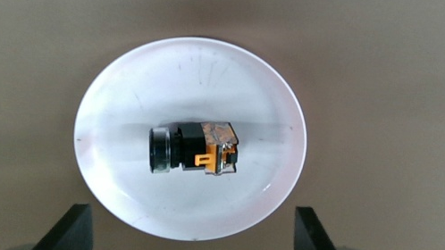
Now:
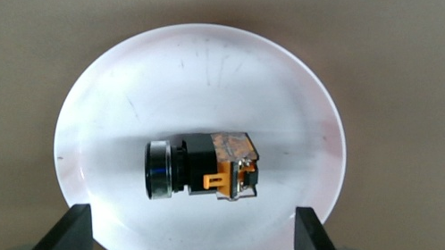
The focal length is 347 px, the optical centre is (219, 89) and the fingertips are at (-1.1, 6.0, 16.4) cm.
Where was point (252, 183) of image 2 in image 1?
[233, 162]
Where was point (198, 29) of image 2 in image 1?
[193, 41]
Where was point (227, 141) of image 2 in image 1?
[214, 129]
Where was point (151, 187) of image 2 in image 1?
[154, 163]
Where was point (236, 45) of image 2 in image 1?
[223, 54]
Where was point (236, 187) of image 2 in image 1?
[220, 165]
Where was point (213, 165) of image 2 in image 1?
[202, 147]
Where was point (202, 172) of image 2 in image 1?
[194, 153]
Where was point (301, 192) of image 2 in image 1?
[272, 171]
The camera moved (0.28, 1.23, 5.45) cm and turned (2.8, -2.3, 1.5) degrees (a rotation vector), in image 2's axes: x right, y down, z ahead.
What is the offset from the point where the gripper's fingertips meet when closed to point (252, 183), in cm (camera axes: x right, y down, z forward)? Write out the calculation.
Match in image 1: (233, 162)
Lens distortion: small
With the camera's turn undone = (233, 162) rotated by (-2.8, 2.3, -1.5) degrees = (249, 180)
Shift in x = 249 − 252 = -3 px, too small to triangulate
Depth by eye ≈ 20.4 cm
Right of the camera = (x − centre x) × depth / focal length = (252 − 219) × 20.4 / 347 = 1.9 cm
Down from the camera = (y − centre y) × depth / focal length = (183 − 89) × 20.4 / 347 = 5.5 cm
Offset = (right, down, depth) − fingertips = (1.9, 5.5, 20.4) − (-1.1, 6.0, 16.4) = (3.0, -0.5, 4.0) cm
Between the fingers? no
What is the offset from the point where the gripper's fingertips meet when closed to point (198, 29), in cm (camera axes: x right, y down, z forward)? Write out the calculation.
Match in image 1: (193, 41)
Lens distortion: small
With the camera's turn undone = (193, 41) rotated by (-2.8, 2.3, -1.5) degrees = (206, 59)
Shift in y = 59 − 29 = 30 px
Pixels from centre = 59 − 89 = -30 px
Depth = (focal length × move down − pixels from centre × move ahead) / shift = (347 × 1.23 − (-30) × 5.45) / 30 = (426.81 − (-163.5)) / 30 = 590.31 / 30 = 19.7 cm
Right of the camera = (x − centre x) × depth / focal length = (198 − 219) × 19.7 / 347 = -1.2 cm
Down from the camera = (y − centre y) × depth / focal length = (29 − 89) × 19.7 / 347 = -3.4 cm
Offset = (right, down, depth) − fingertips = (-1.2, -3.4, 19.7) − (-1.1, 6.0, 16.4) = (-0.1, -9.4, 3.3) cm
Between the fingers? no
